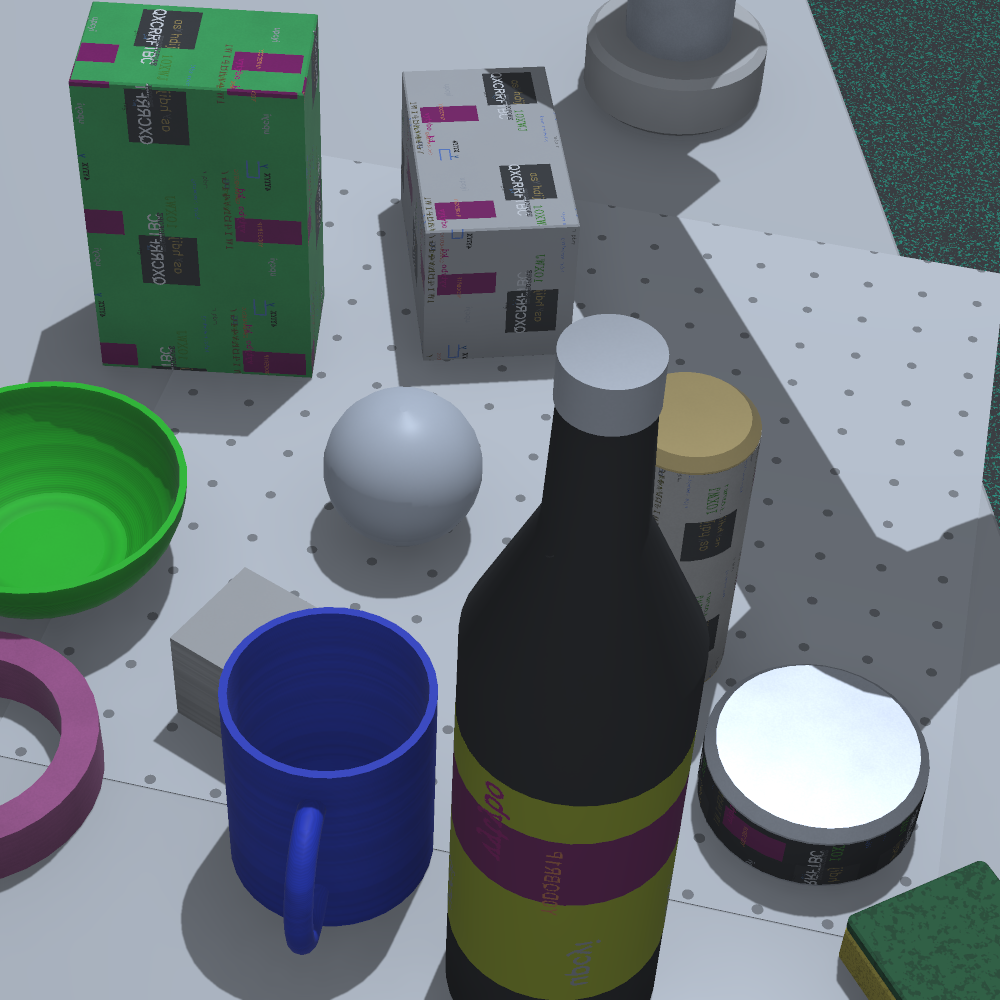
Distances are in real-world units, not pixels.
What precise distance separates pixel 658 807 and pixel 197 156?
0.38m

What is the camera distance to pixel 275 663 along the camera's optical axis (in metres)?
0.81

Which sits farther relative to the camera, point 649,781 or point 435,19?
point 435,19

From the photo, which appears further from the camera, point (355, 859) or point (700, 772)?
point (700, 772)

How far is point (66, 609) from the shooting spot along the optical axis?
0.88 meters

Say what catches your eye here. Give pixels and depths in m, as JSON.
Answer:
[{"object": "ball", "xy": [402, 466], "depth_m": 0.902}, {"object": "bottle", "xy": [576, 704], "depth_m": 0.646}]

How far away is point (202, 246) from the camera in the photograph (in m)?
0.96

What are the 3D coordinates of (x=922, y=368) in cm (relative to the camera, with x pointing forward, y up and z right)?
(104.0, 6.1, 19.7)

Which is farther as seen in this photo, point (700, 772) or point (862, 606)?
point (862, 606)

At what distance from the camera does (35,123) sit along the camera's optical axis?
114.4 centimetres

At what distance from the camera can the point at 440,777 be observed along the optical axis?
0.87 m

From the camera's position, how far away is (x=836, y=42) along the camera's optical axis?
8.617ft

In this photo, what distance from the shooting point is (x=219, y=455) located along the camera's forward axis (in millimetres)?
983

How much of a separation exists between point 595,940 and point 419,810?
0.10 m

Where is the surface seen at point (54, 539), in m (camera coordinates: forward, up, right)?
(0.939, -0.017, -0.187)

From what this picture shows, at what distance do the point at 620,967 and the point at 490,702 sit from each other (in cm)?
14.0

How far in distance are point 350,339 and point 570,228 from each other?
0.12 metres

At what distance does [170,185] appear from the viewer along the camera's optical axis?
3.090ft
